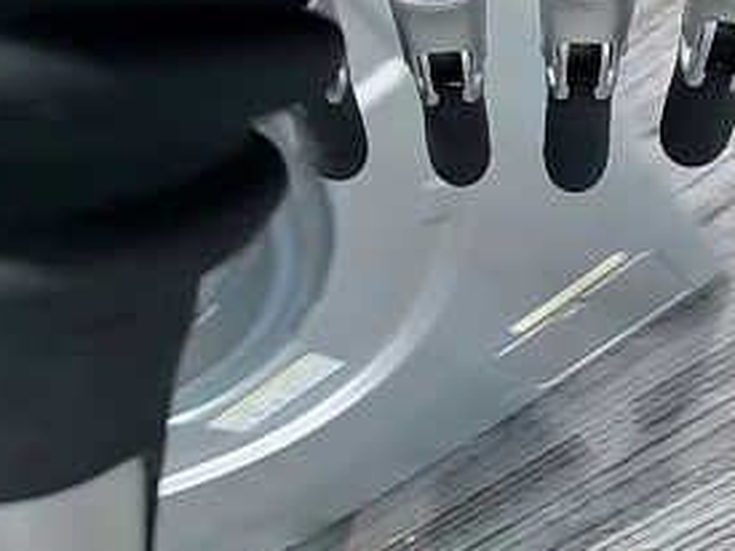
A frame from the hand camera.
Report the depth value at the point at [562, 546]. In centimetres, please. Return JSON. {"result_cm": 64.9}
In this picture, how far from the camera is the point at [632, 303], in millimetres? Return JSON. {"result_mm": 579}
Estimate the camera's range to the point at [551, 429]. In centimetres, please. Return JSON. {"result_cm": 68.4}
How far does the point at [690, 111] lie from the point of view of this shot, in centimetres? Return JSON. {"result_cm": 16.0}
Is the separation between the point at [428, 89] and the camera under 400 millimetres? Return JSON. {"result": true}
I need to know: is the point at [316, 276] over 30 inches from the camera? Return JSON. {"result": false}
